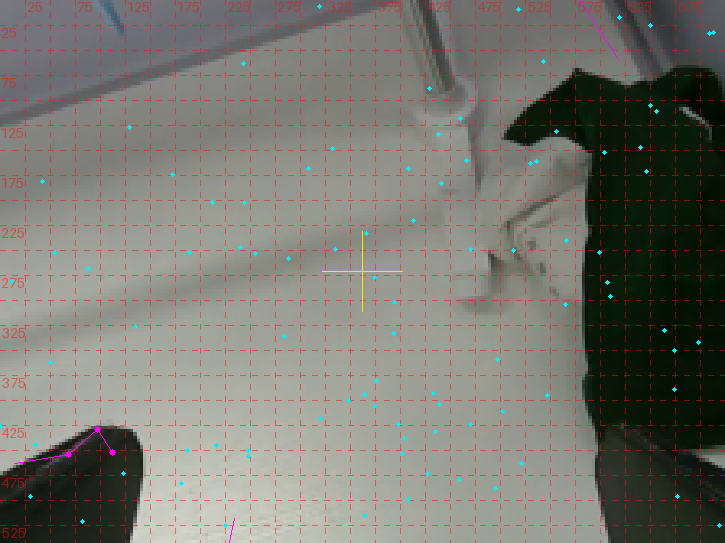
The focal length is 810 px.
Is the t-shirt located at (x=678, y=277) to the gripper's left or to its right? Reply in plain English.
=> Looks like right.
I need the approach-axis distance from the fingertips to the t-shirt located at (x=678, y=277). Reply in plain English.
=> The t-shirt located at (x=678, y=277) is 0.26m ahead.
